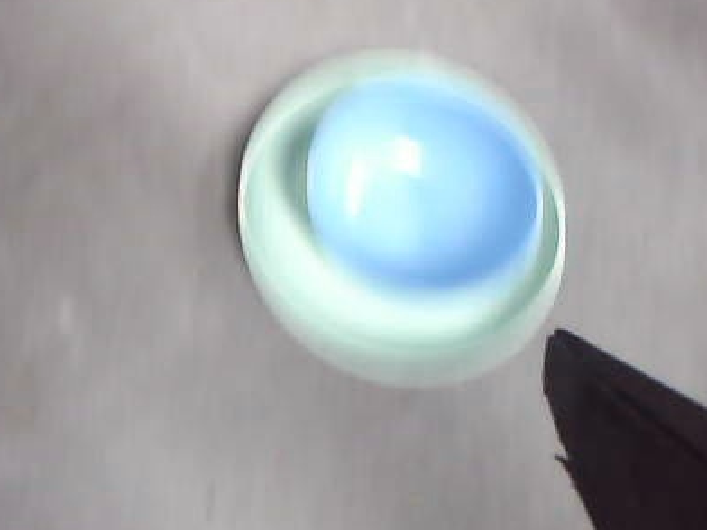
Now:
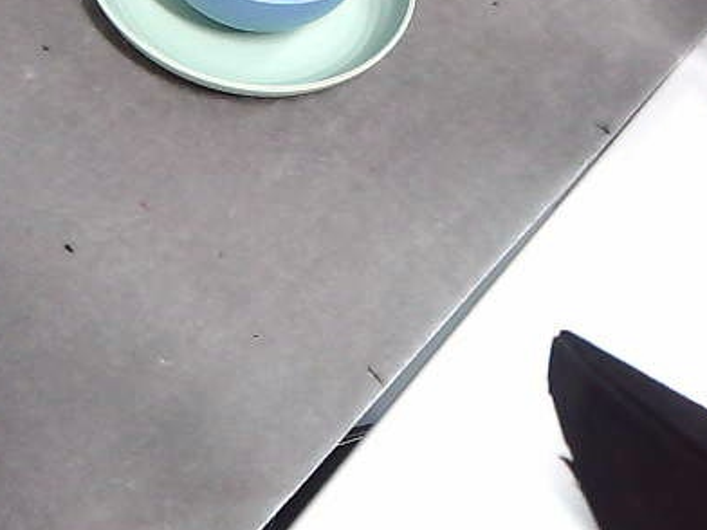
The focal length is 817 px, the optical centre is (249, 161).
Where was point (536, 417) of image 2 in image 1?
out of view
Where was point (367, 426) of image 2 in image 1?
out of view
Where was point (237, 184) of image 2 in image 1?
[364, 453]
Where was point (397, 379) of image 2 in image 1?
out of view
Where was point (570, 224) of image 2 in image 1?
hidden
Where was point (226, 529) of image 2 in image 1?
out of view
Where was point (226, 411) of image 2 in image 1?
out of view
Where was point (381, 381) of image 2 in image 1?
out of view
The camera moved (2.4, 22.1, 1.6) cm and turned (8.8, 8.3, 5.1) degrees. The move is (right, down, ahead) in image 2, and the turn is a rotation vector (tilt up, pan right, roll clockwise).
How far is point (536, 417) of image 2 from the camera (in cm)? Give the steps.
Same point in image 1: out of view, so can't triangulate
Depth: about 39.1 cm
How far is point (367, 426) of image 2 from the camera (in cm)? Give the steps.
Same point in image 1: out of view, so can't triangulate
Depth: about 37.9 cm
